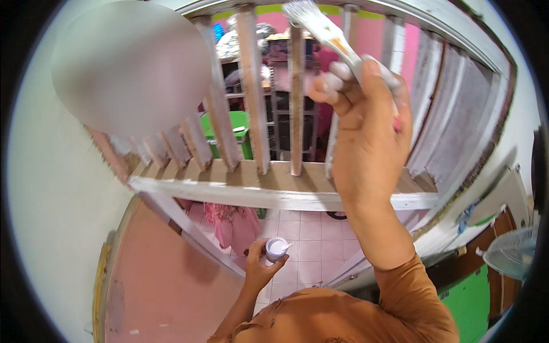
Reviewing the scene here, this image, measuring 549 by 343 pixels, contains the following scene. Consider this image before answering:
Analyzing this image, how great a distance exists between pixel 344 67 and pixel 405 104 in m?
0.06

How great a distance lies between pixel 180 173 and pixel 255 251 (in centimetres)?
26.4

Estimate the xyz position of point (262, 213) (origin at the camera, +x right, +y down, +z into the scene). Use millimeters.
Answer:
(-223, 584, 2359)

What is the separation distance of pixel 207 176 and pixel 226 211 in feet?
3.01

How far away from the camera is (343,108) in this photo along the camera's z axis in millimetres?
152

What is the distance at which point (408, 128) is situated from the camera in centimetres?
11.8

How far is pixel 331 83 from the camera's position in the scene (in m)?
0.12

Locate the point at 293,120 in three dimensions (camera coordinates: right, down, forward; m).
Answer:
(0.023, -0.075, 0.255)

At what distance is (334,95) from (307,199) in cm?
21.2

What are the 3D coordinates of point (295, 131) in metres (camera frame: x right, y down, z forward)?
(0.027, -0.061, 0.268)

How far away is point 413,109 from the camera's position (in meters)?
0.22

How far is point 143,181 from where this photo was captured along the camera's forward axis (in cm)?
37.0

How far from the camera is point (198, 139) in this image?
1.049ft

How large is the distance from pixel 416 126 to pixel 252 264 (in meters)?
0.46

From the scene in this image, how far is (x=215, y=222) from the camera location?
121.7 centimetres

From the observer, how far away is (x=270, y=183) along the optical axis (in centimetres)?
33.1

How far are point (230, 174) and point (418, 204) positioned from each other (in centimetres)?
41.1

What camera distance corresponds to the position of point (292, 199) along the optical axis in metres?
0.32
